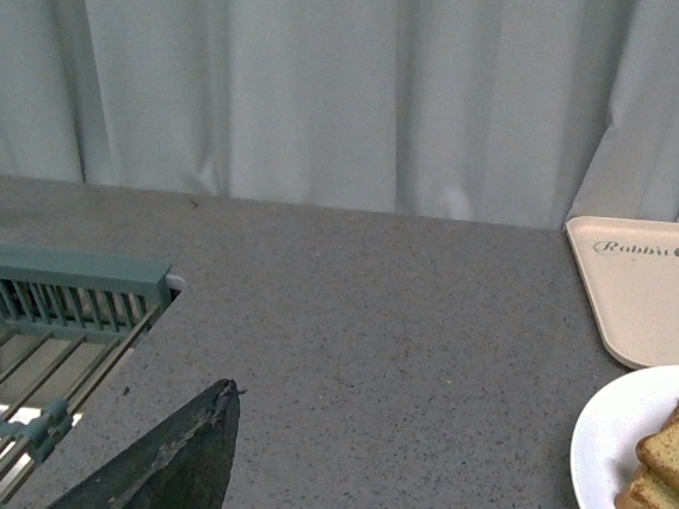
The displacement from the fingertips to the plate at x=632, y=408 in the end-effector frame is 14 centimetres to the right, 19 centimetres down and 21 centimetres forward.
